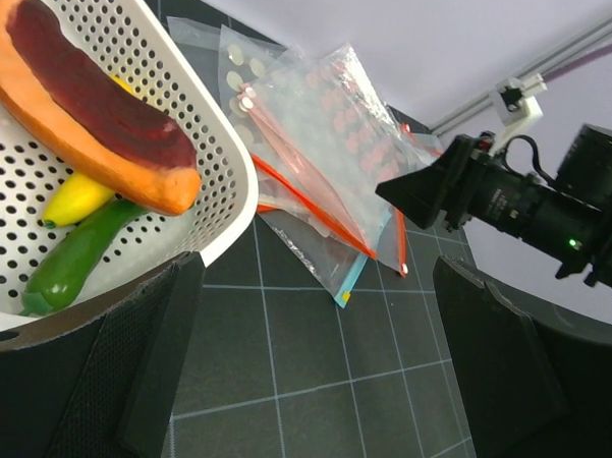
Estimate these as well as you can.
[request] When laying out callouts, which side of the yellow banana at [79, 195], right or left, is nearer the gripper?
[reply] Right
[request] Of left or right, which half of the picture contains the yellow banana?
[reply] Left
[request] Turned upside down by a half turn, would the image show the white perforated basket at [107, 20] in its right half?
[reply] Yes
